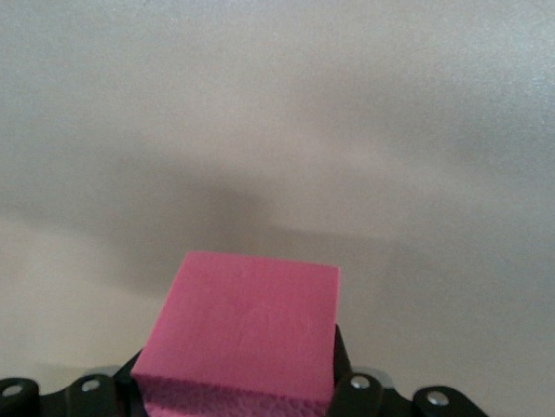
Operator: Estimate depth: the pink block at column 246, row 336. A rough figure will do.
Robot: 126 mm.
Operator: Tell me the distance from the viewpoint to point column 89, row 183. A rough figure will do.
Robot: 220 mm.
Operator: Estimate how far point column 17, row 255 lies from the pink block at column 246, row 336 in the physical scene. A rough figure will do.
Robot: 187 mm.
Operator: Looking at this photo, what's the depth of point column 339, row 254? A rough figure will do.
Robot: 221 mm.
